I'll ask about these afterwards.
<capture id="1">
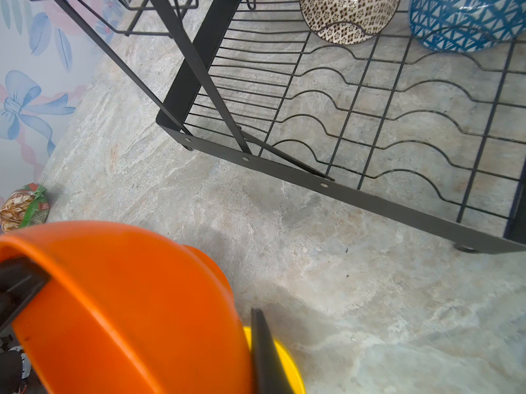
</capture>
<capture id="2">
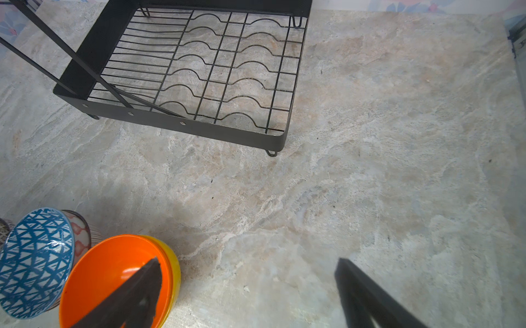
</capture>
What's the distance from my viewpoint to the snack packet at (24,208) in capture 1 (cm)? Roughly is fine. 39 centimetres.
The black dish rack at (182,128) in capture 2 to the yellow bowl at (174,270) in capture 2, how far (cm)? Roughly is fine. 19 centimetres.
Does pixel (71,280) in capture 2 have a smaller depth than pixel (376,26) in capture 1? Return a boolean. True
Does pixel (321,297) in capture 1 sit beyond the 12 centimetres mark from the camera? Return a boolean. True
